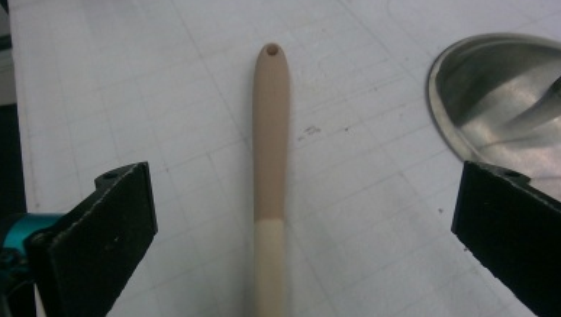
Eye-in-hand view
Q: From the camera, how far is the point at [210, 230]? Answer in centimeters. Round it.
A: 16
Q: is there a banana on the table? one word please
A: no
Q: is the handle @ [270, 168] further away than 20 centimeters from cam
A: no
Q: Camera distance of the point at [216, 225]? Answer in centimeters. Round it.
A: 16
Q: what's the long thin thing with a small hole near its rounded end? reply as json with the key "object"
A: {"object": "utensil handle"}
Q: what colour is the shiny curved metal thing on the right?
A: silver grey
